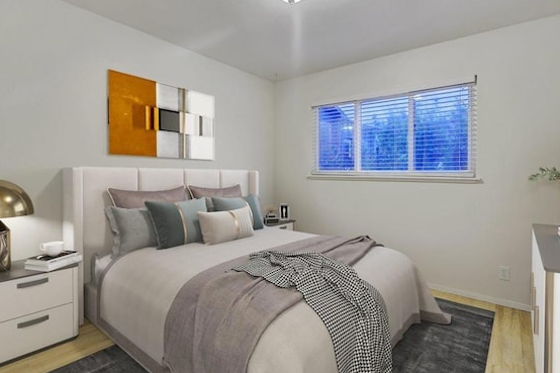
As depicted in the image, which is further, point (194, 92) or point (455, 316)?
point (194, 92)

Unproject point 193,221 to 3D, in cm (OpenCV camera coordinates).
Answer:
(-73, 30, 260)

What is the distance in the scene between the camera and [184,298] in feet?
5.45

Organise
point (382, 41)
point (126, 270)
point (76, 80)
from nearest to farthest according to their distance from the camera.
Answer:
point (126, 270), point (76, 80), point (382, 41)

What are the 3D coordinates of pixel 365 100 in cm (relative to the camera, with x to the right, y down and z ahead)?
(104, -105, 364)

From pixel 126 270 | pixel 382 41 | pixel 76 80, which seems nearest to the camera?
pixel 126 270

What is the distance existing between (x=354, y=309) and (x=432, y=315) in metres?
1.25

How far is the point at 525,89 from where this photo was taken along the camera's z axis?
2631 mm

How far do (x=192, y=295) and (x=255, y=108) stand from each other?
10.0 feet

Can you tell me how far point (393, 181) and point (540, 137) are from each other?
133 cm

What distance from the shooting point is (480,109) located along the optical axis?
9.39 ft

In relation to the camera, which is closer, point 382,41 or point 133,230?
point 133,230

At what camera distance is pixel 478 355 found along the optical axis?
6.60 ft

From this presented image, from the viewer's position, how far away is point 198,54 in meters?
3.44

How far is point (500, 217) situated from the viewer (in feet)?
9.18

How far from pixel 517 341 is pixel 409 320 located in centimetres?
76

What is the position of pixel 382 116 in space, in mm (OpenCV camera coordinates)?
(1214, -827, 3545)

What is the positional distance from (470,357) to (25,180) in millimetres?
3368

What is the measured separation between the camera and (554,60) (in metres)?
2.50

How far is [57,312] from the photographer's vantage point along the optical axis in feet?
7.06

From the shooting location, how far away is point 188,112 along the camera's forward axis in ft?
11.0

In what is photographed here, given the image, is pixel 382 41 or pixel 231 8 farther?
pixel 382 41

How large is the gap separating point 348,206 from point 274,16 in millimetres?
2265
